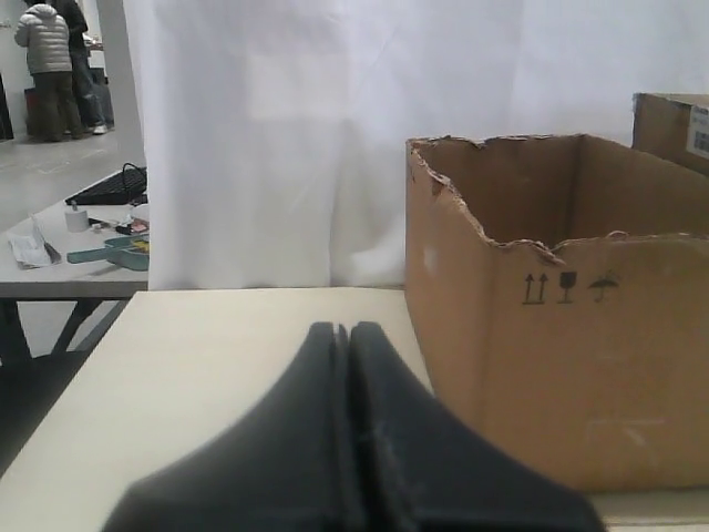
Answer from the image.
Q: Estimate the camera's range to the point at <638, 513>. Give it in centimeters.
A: 37.5 cm.
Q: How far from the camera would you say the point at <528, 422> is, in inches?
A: 14.3 in.
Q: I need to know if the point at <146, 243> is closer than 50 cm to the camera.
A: Nope.
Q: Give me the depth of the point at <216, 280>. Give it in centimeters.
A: 70.6 cm.
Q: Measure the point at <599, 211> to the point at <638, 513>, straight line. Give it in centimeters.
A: 32.6 cm.
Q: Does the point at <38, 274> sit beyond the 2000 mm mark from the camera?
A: Nope.
